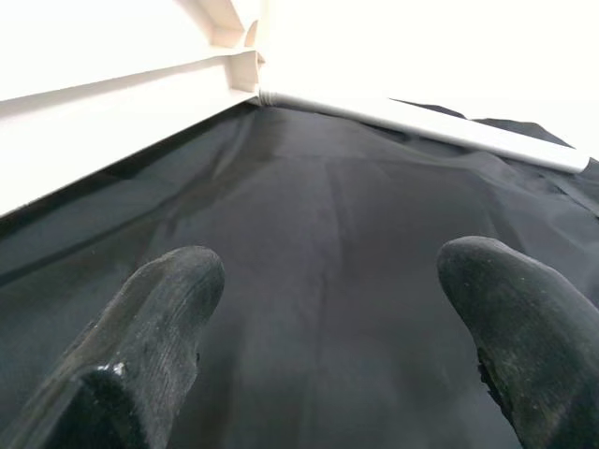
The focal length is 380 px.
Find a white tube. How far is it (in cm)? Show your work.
Location: (389, 114)
Edge pixels: (272, 89), (588, 160)
Span in pixels = √((588 - 272)² + (160 - 89)²) = 324 px
True span ≈ 38.0 cm
Depth = focal length × true span / span in pixels = 380 × 38.0 / 324 = 44.6 cm
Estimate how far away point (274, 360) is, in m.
0.15
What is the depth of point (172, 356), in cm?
7.1
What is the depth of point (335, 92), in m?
0.44
